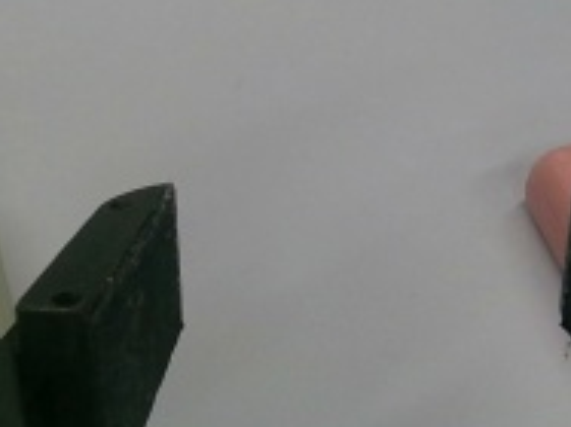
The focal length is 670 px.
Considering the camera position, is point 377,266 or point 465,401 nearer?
point 465,401

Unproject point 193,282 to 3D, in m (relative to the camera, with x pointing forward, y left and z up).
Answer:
(0.215, 0.029, -0.022)

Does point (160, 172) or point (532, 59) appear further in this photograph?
point (532, 59)

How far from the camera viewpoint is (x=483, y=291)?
8.31 inches

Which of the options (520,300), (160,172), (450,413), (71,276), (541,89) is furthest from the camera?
(541,89)

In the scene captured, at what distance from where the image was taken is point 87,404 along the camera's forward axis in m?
0.071

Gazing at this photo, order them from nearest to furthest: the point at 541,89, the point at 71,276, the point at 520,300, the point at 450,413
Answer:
the point at 71,276
the point at 450,413
the point at 520,300
the point at 541,89

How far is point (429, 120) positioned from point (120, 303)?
19.9cm

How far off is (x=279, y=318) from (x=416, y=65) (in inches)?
5.01

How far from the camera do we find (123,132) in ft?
0.830

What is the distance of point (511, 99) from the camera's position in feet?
0.854

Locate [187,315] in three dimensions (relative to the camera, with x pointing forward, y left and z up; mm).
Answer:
(209, 30, -32)

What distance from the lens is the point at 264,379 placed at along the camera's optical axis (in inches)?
7.72

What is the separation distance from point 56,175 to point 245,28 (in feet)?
0.341

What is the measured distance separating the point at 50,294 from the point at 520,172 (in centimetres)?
20.1

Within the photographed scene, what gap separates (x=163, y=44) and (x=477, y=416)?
19.3cm

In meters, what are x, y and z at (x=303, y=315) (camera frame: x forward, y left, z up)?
(0.208, -0.006, -0.032)

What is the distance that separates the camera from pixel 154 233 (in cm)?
8.8

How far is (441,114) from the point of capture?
0.839 feet

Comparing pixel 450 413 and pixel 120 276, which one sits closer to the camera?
pixel 120 276

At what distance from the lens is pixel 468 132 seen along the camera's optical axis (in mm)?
250

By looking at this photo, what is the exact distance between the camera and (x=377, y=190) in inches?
9.25

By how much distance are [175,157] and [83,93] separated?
5.3 cm
